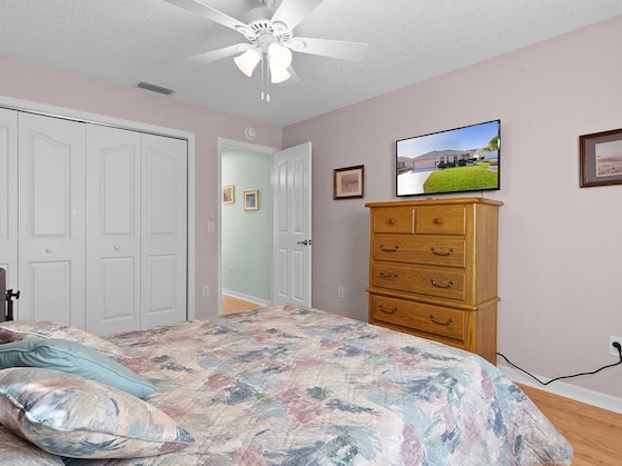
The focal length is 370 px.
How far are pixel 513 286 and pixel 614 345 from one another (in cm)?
69

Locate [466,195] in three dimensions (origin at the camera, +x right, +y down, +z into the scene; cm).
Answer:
(127, -31, 299)

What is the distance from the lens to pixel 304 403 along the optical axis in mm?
1152

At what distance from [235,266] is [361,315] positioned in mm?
2883

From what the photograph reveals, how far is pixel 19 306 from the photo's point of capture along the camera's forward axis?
317 cm

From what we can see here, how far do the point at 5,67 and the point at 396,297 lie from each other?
362 centimetres

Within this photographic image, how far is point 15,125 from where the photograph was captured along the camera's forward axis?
3.13 meters

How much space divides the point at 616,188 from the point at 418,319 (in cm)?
153

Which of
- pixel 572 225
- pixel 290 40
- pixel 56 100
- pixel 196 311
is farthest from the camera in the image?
pixel 196 311

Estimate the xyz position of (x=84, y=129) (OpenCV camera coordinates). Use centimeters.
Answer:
(-205, -94, 346)

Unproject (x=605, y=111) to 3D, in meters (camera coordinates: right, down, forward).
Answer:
(1.88, -0.77, 2.31)

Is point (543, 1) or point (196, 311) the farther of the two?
point (196, 311)

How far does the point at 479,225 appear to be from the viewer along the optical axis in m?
2.52

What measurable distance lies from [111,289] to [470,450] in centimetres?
341

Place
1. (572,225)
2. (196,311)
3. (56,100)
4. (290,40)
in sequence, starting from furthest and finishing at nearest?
1. (196,311)
2. (56,100)
3. (572,225)
4. (290,40)

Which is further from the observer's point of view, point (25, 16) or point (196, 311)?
point (196, 311)

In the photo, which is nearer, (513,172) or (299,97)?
(513,172)

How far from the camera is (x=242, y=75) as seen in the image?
3307 millimetres

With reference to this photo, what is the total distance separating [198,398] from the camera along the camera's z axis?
1.20 metres

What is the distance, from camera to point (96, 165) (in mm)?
3531

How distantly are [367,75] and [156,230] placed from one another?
257 cm

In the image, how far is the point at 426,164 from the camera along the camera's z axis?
10.7ft

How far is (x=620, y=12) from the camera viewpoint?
2231mm
